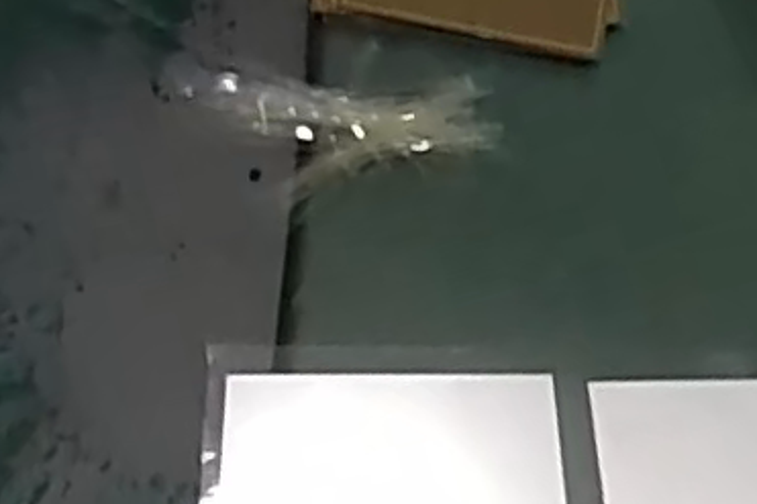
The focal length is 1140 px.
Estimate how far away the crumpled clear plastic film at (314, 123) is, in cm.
39.6
